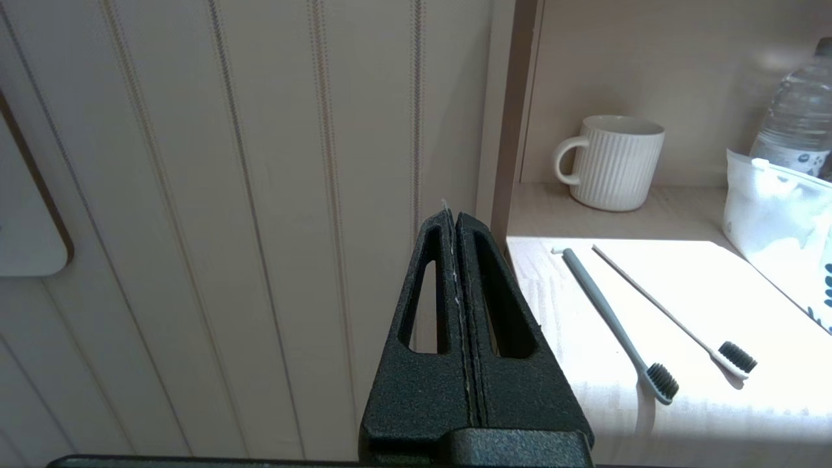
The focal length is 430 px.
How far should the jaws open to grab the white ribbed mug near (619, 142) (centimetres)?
12.0 cm
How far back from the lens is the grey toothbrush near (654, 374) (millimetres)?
316 mm
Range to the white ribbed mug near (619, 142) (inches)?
19.3 in
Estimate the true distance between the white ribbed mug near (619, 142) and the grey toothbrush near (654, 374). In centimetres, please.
28.2 cm
